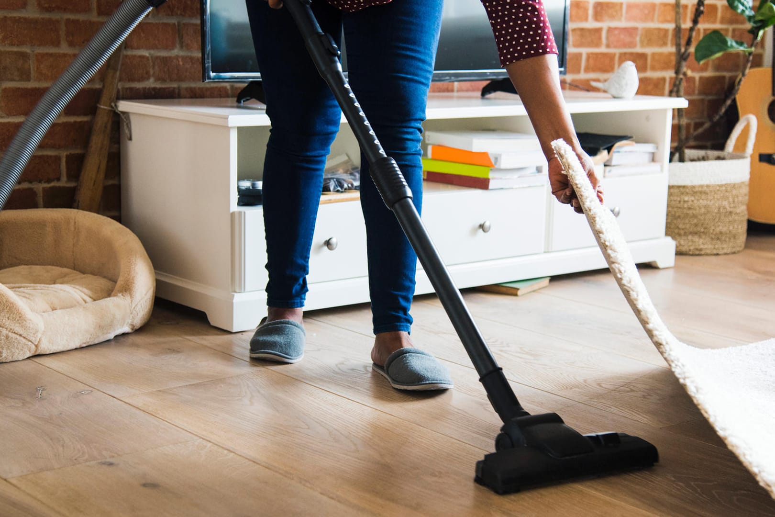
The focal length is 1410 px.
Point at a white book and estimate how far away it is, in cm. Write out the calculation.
Location: (483, 140)
Edges: (425, 137), (539, 143)
Span in pixels = √((539 − 425)² + (143 − 137)²) = 114 px
Physical span ≈ 30.0 cm
Distance from the camera = focal length × physical span ÷ span in pixels = 1410 × 30.0 ÷ 114 = 371.1 cm
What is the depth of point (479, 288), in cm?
371.0
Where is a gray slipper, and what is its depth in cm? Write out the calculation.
Location: (415, 370)
Edges: (372, 364), (451, 379)
Span in pixels = √((451 − 372)² + (379 − 364)²) = 80 px
Physical span ≈ 16.1 cm
Distance from the camera = focal length × physical span ÷ span in pixels = 1410 × 16.1 ÷ 80 = 283.8 cm
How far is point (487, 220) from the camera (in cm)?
364.1
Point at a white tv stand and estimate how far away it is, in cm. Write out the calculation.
Location: (234, 240)
Edges: (122, 209), (664, 197)
Span in pixels = √((664 − 122)² + (209 − 197)²) = 542 px
Physical span ≈ 133.2 cm
Distance from the camera = focal length × physical span ÷ span in pixels = 1410 × 133.2 ÷ 542 = 346.5 cm
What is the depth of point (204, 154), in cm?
325.8
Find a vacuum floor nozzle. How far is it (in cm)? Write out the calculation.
Location: (562, 466)
Edges: (476, 476), (656, 448)
Span in pixels = √((656 − 476)² + (476 − 448)²) = 182 px
Physical span ≈ 31.0 cm
Distance from the camera = focal length × physical span ÷ span in pixels = 1410 × 31.0 ÷ 182 = 240.2 cm
